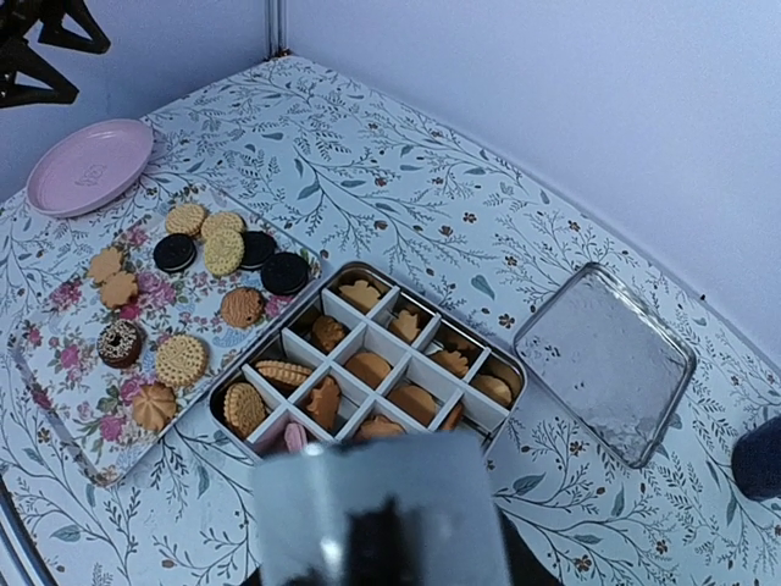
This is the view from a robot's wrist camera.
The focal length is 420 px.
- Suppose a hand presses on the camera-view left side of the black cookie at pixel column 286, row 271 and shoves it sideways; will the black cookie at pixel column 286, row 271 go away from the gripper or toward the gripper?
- toward the gripper
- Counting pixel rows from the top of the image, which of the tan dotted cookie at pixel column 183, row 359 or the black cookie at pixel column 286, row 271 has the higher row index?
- the tan dotted cookie
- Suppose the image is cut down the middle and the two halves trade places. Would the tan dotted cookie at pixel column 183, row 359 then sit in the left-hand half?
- no
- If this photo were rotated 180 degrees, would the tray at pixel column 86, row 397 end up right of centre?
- yes
